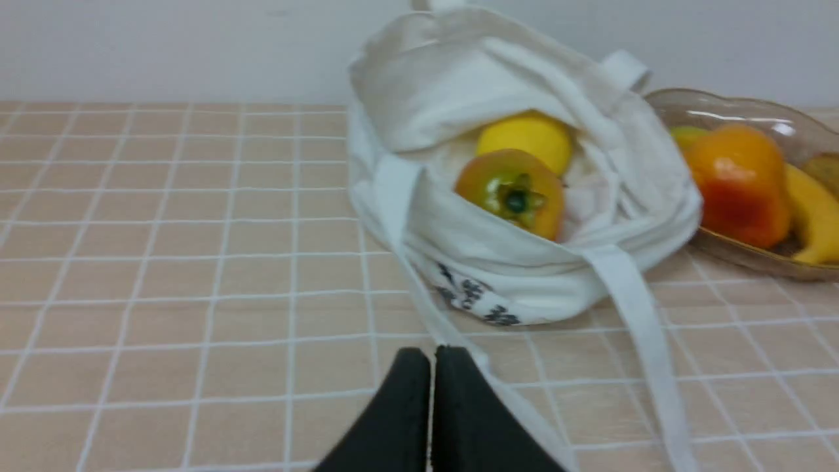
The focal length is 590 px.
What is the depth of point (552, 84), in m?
0.429
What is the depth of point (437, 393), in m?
0.098
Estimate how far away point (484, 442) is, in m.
0.080
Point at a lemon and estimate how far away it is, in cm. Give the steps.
Location: (528, 132)
Endpoints: (484, 127), (572, 149)
Span in the image = sqrt((572 - 484)^2 + (149 - 127)^2) = 91 px
Real span: about 6.9 cm
Distance = focal length * real span / span in the image = 590 * 6.9 / 91 = 44.7 cm
